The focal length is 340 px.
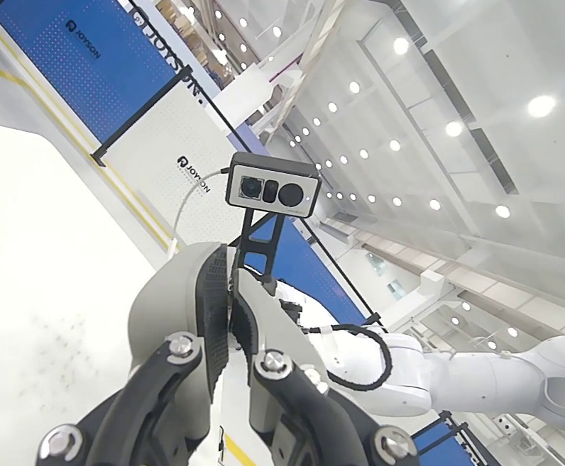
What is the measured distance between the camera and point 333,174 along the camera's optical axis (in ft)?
40.441

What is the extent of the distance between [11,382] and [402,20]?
38.442 feet

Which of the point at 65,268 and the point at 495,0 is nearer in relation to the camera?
the point at 65,268

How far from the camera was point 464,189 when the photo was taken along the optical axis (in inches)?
410.09

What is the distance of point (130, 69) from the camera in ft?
9.334

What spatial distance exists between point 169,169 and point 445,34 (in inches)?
337.51

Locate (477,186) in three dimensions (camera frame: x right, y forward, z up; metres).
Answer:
(5.264, 10.051, 1.240)

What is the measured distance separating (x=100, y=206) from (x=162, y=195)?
2577 millimetres

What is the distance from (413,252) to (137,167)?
10183 mm

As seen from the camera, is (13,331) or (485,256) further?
(485,256)

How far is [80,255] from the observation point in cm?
45.7

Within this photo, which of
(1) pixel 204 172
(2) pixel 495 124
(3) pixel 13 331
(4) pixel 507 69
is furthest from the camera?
(2) pixel 495 124

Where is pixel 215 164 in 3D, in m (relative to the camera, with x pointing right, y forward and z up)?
(-0.602, 3.084, 0.611)

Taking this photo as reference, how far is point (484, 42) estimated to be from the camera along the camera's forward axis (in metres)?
8.379

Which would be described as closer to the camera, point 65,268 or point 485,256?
point 65,268

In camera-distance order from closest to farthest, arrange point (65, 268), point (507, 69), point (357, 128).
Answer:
point (65, 268)
point (507, 69)
point (357, 128)

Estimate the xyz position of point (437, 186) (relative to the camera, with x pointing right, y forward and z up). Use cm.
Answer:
(458.8, 1095.4, 136.0)

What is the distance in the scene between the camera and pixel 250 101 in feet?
35.673

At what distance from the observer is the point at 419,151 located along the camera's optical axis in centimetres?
1090.8

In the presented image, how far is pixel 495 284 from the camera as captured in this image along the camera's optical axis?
10.027 m

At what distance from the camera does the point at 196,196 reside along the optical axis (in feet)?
10.247

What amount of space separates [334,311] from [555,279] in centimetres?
847.6

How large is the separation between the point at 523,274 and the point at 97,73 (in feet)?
35.783
